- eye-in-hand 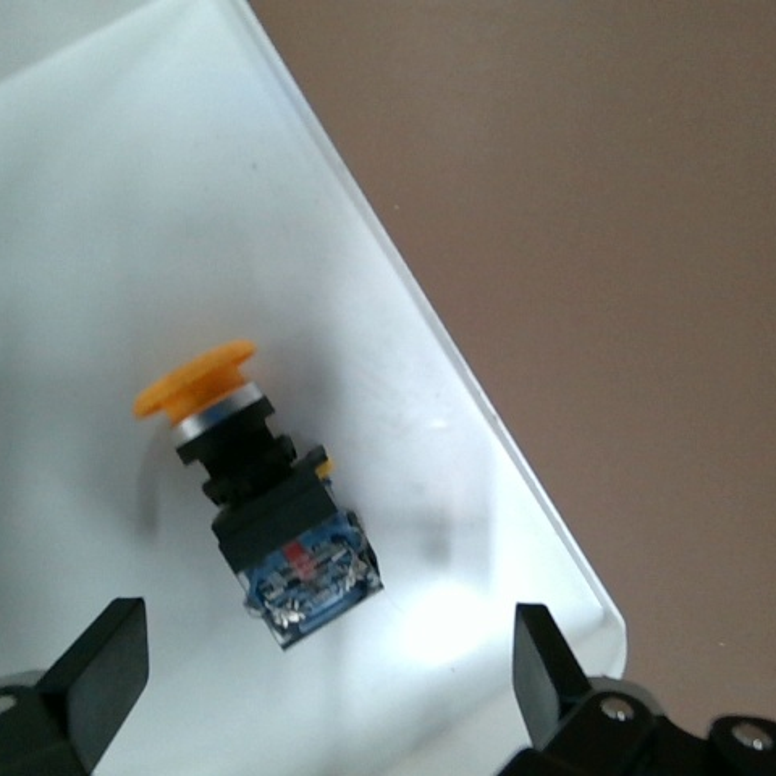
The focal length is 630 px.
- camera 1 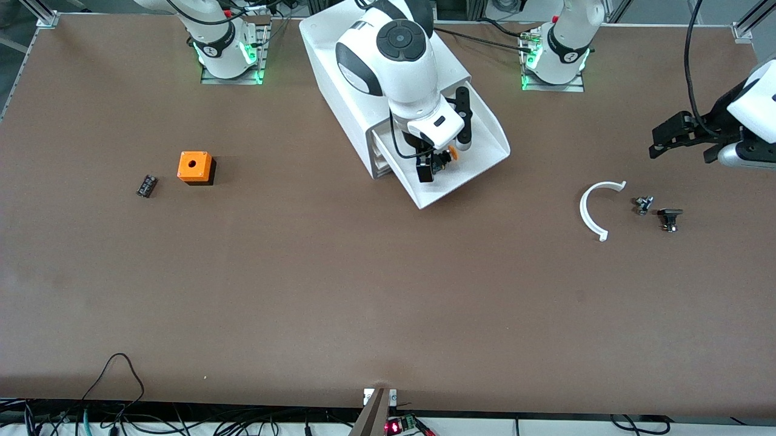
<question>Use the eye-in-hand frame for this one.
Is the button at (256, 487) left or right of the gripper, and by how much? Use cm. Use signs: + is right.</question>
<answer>-2.2</answer>
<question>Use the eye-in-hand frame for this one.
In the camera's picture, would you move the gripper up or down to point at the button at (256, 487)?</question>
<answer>up</answer>
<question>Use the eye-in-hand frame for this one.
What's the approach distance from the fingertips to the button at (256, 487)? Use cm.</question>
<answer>1.0</answer>
